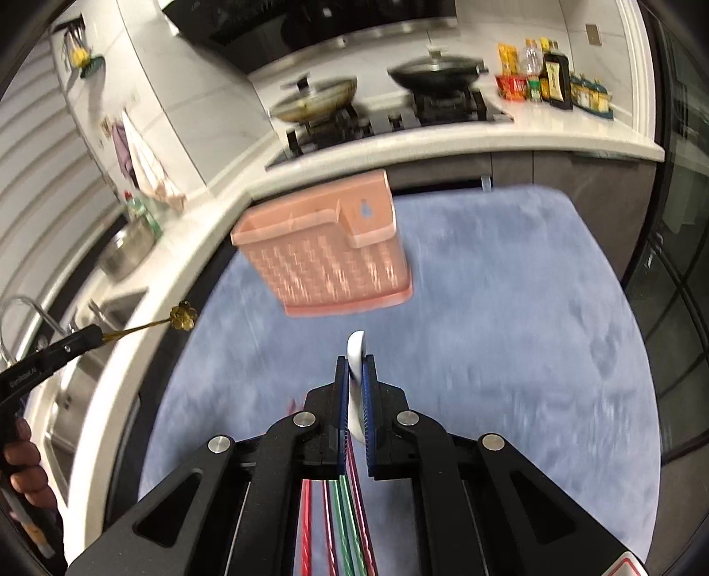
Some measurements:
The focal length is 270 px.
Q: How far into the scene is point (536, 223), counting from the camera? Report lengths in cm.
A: 35.3 cm
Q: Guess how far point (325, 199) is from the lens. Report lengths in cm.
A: 30.8 cm
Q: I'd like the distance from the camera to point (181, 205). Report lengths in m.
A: 0.768 m
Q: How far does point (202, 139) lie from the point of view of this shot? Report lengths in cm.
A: 68.5 cm
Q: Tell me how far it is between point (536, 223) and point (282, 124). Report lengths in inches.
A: 46.1 in
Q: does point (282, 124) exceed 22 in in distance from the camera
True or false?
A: True
